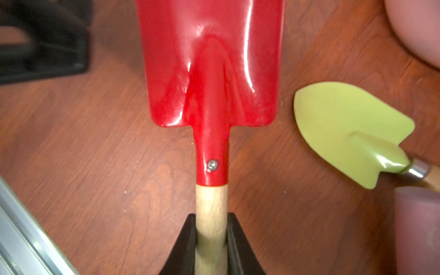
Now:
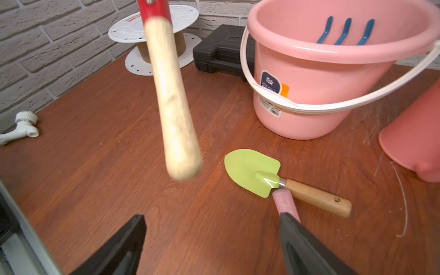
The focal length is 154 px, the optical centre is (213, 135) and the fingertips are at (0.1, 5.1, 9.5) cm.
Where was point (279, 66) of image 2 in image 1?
out of view
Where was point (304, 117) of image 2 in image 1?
out of view
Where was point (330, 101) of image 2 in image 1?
out of view
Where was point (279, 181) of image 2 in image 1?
[408, 165]
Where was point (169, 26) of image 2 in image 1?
out of view
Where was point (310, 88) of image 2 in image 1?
out of view
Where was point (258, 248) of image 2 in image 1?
[332, 257]
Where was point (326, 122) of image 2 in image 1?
out of view
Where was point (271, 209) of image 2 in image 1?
[369, 204]
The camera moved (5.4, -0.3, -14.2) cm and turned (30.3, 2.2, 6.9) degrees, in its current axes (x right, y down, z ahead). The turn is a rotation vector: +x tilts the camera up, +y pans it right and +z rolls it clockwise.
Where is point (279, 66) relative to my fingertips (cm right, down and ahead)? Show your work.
In image 1: out of view, so can't triangulate
Depth by eye ≈ 20.1 cm
Right of the camera ≈ 8.6 cm
Down from the camera ≈ -8.5 cm
From the fingertips = (right, down, depth) − fingertips = (8.6, -8.5, 20.1) − (0.1, 5.1, 9.5) = (8.5, -13.6, 10.6) cm
Between the fingers? no
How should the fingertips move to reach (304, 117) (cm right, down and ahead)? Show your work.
In image 1: out of view, so can't triangulate
Depth by eye ≈ 24.7 cm
Right of the camera ≈ 14.6 cm
Down from the camera ≈ -2.7 cm
From the fingertips = (right, down, depth) − fingertips = (14.6, -2.7, 24.7) − (0.1, 5.1, 9.5) = (14.5, -7.8, 15.2) cm
Between the fingers? no
